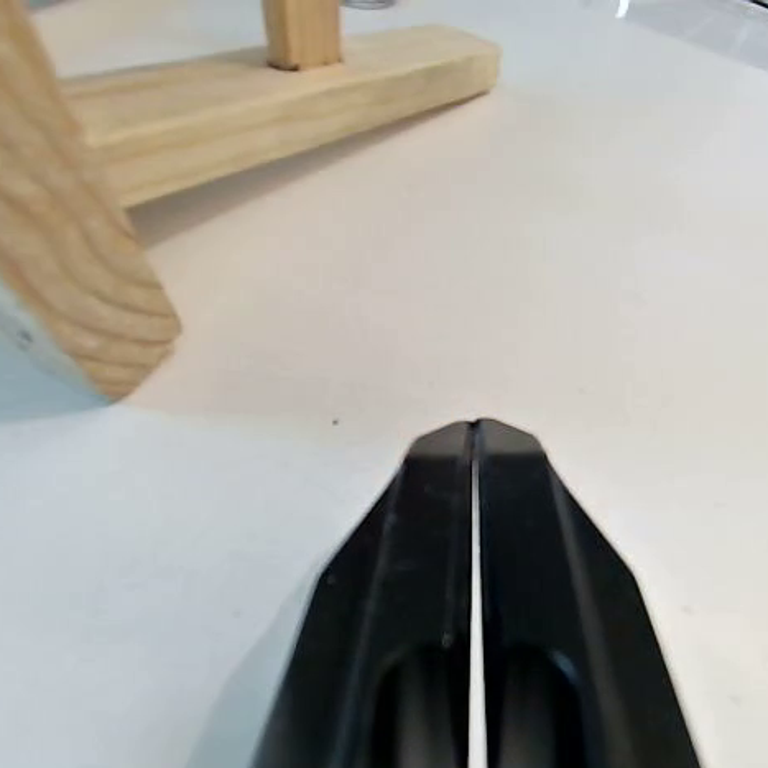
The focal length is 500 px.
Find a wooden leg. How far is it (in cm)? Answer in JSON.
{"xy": [303, 25], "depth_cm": 18.0}
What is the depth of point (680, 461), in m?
0.139
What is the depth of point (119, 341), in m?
0.122
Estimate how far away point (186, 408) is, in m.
0.127
